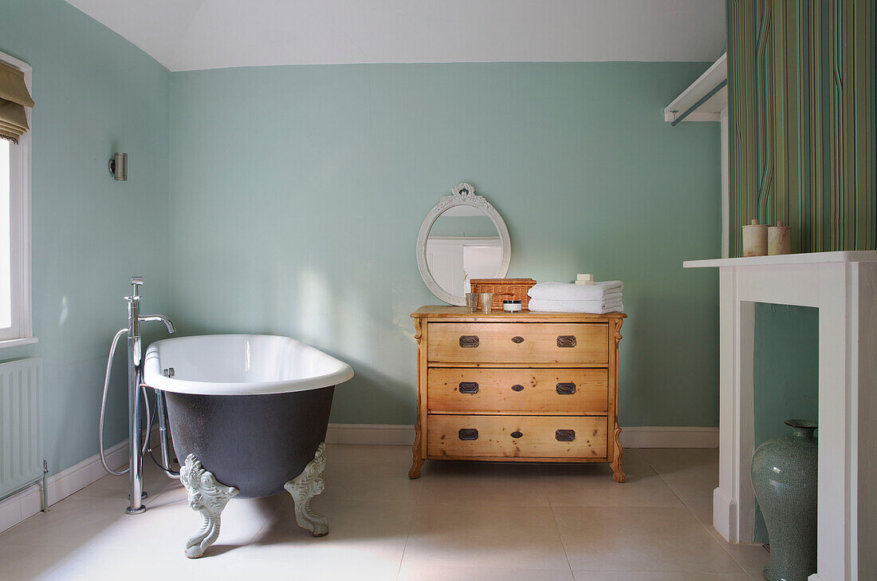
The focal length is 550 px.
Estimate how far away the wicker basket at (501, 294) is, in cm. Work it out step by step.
Edges: (469, 281), (536, 282)
Actual size ≈ 38.5 cm
Size in the image = √((536 - 469)² + (282 - 281)²) = 67 px
Depth = focal length · actual size / size in the image = 550 · 38.5 / 67 = 316.0 cm
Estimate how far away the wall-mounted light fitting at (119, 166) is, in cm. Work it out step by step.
Edges: (117, 152), (117, 181)
Actual size ≈ 15.2 cm
Size in the image = 181 - 152 = 29 px
Depth = focal length · actual size / size in the image = 550 · 15.2 / 29 = 288.3 cm
